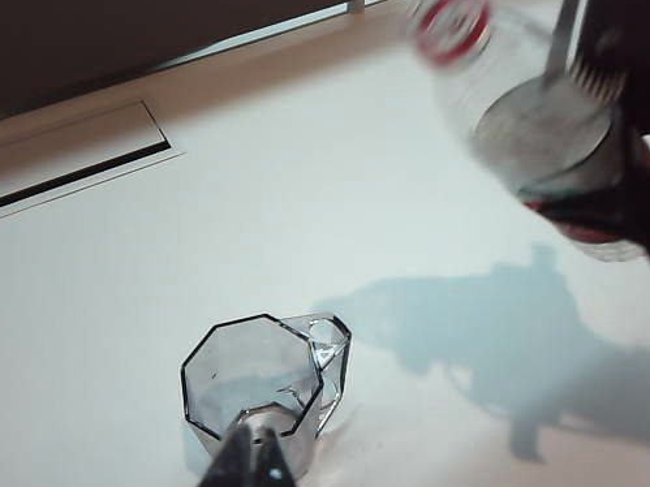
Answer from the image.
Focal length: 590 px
How far is the mug near (257, 375) from where the fingertips are? Use centimetres. Format: JSON -> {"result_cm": 30.6}
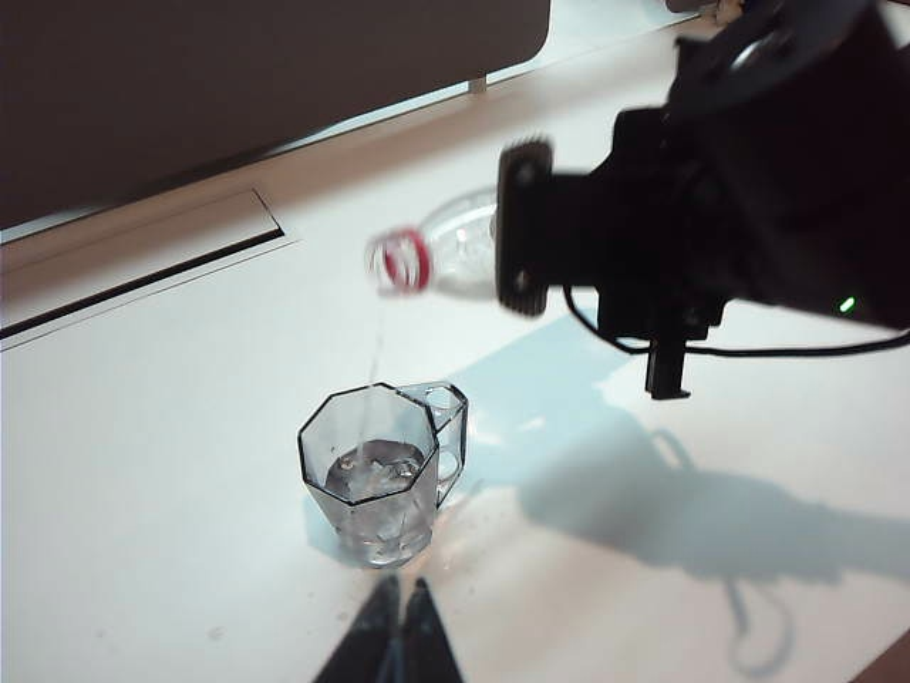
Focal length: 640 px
How far is the mug from where the fingertips are? Use centimetres. Format: JSON -> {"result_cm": 35.3}
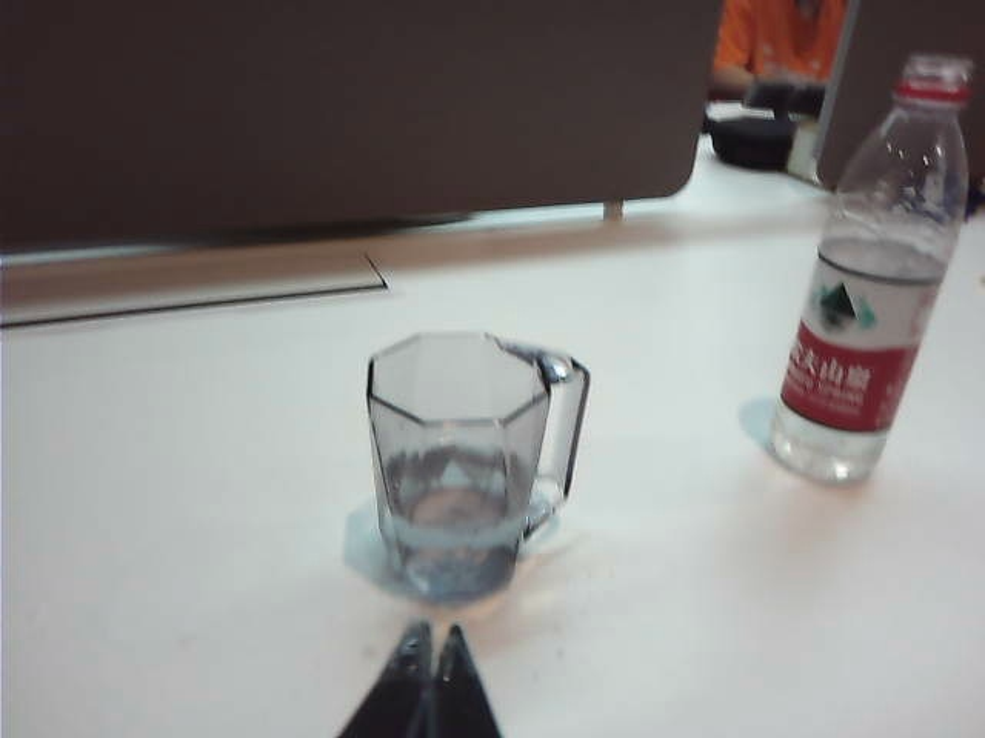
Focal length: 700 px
How far is the mug near (462, 462) from where the fingertips are? Use centimetres. Format: JSON -> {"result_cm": 18.2}
